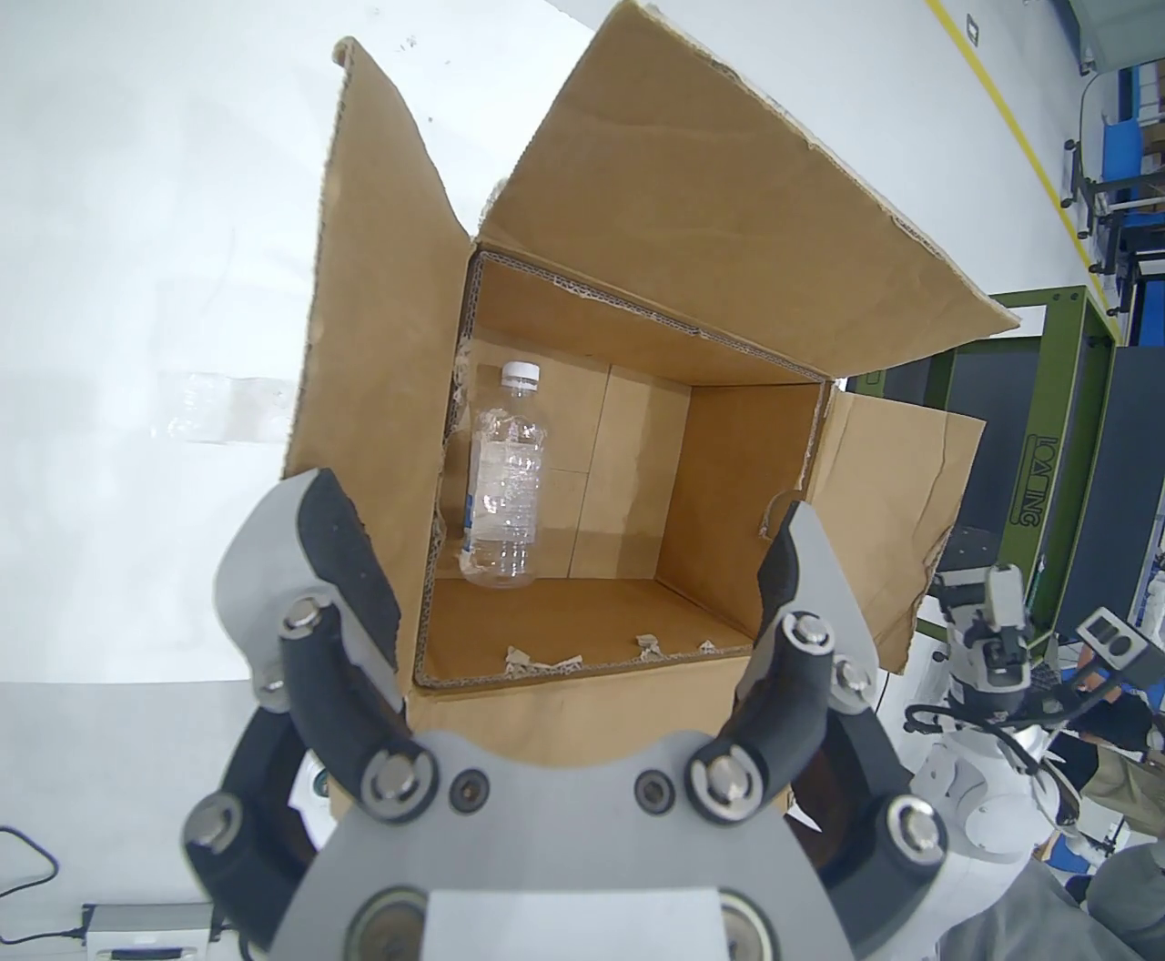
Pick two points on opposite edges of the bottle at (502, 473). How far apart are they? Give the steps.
Physical size ≈ 6.0 cm
Edge pixels: (470, 471), (539, 477)
Size in the image = sqrt((539 - 470)^2 + (477 - 471)^2) = 69 px
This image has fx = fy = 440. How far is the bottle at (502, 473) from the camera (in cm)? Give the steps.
Distance = focal length * physical size / size in the image = 440 * 6.0 / 69 = 38.3 cm
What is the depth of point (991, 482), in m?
1.038
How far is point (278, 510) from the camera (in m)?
0.096
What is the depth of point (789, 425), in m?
0.377
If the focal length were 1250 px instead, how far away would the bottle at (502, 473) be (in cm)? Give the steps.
Distance = focal length * physical size / size in the image = 1250 * 6.0 / 69 = 108.7 cm
